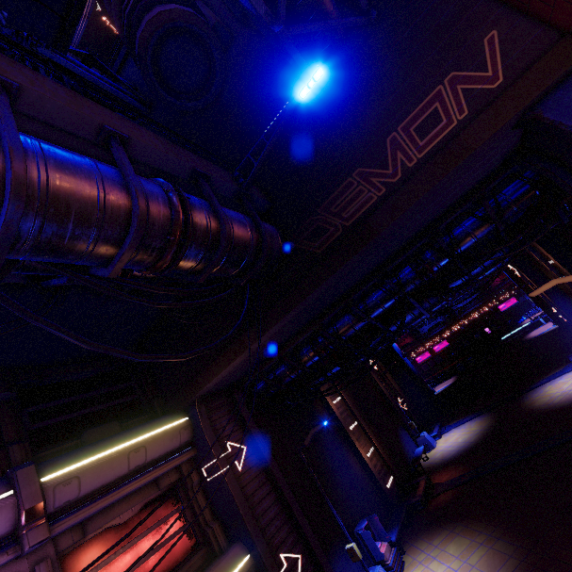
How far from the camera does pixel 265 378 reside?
12731 millimetres

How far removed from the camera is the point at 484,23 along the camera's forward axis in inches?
258

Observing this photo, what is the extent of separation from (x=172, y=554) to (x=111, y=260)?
9.51 metres

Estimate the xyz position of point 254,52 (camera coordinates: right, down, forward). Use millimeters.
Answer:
(-1066, -7932, 10366)

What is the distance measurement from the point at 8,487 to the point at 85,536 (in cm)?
259

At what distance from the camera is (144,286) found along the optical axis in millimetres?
6071

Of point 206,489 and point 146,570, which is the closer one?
point 146,570

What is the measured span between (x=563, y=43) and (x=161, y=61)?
387 inches

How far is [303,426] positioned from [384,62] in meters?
14.9

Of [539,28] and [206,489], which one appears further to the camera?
[206,489]

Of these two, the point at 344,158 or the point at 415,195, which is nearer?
the point at 415,195

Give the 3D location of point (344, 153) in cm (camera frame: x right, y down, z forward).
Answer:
(154, -352, 809)

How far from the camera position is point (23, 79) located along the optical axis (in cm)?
412

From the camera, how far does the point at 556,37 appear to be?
19.2ft

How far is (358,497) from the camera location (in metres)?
14.6

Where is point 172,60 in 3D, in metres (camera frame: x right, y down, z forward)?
(-3.48, -6.90, 9.31)

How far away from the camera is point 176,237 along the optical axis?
5.50m

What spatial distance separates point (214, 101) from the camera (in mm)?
11342

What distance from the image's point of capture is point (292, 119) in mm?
9181

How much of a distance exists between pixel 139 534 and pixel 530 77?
1473 cm

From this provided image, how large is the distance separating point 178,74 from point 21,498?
12163 mm

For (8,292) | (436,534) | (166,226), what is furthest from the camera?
(436,534)

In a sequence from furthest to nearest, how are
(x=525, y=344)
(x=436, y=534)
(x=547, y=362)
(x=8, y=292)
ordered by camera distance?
(x=525, y=344), (x=547, y=362), (x=436, y=534), (x=8, y=292)
